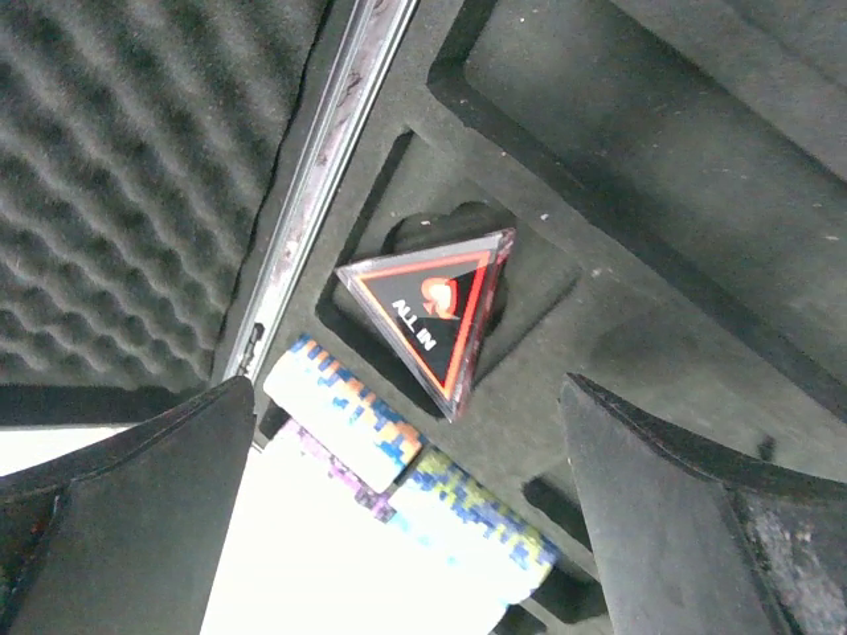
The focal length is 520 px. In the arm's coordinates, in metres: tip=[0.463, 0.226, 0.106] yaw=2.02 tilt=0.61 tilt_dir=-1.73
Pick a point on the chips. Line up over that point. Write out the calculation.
Chips: pixel (466, 513)
Going straight down, the gripper lands at: (462, 331)
Error right in the image ≈ 0.007 m
Error up in the image ≈ -0.079 m
Image right, in the arm's axes = (cos(yaw), sin(yaw)) = (cos(2.02), sin(2.02)) = (-0.434, 0.901)
Image up, in the arm's axes = (-sin(yaw), cos(yaw)) = (-0.901, -0.434)
Move = error right · image right + error up · image up = 0.007 · (-0.434, 0.901) + (-0.079) · (-0.901, -0.434) = (0.068, 0.041) m
Target = tip + move = (0.463, 0.226) + (0.068, 0.041) = (0.531, 0.267) m
Distance to move = √(0.068² + 0.041²) = 0.079 m
Already lined up (within 0.02 m)? 0.079 ≥ 0.02, so no
